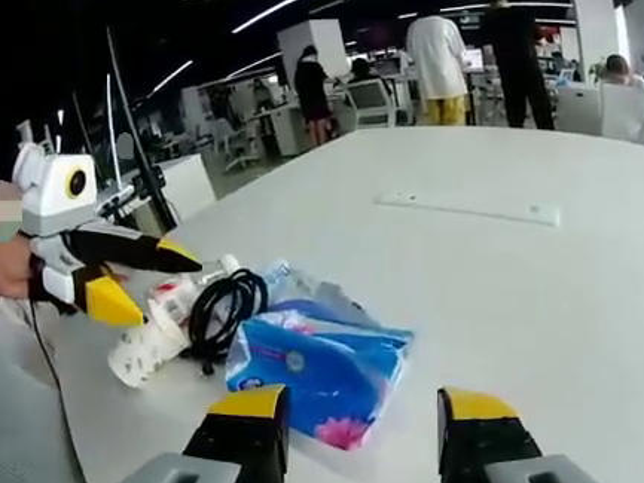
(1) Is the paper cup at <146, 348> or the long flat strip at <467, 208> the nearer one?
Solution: the paper cup
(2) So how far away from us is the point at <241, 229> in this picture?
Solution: around 22.8in
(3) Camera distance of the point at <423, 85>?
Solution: around 87.4in
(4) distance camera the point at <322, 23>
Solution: around 180.3in
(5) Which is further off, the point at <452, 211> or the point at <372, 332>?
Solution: the point at <452, 211>
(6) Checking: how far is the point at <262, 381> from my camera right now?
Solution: around 9.1in
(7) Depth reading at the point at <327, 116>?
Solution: around 142.1in
